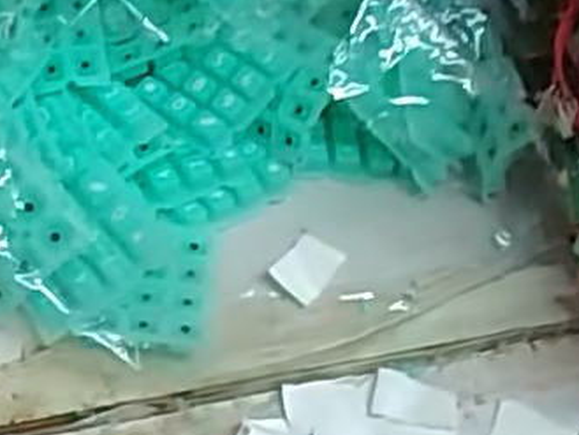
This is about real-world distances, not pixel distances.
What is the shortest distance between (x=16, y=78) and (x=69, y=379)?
0.11m

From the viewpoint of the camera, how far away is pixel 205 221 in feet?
1.29

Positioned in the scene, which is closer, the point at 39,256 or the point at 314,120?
the point at 39,256

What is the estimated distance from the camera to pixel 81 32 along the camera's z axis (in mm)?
391

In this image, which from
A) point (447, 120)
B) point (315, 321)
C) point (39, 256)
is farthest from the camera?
point (447, 120)

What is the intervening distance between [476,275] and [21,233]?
0.18m

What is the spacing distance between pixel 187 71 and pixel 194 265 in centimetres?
8.7

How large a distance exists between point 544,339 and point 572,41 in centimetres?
11.4

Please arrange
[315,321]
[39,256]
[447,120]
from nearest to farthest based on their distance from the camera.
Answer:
[39,256] < [315,321] < [447,120]

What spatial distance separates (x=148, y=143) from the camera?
388 mm

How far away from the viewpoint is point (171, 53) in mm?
404

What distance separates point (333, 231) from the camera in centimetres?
40.5

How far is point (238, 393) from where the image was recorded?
1.177 feet

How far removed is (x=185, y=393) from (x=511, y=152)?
16.6cm

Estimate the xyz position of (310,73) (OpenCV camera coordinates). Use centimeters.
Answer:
(0.9, -6.1, 42.6)

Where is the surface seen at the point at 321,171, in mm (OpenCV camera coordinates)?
(13, -20, 429)

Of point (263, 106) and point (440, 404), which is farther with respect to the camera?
point (263, 106)

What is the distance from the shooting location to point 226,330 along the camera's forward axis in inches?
14.37

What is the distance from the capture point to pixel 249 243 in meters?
0.39

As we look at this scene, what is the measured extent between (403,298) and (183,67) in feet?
0.42

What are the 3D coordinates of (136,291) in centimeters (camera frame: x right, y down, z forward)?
(-5.5, 2.7, 35.6)

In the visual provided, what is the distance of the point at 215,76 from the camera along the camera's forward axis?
0.41 metres

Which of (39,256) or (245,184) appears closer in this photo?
(39,256)
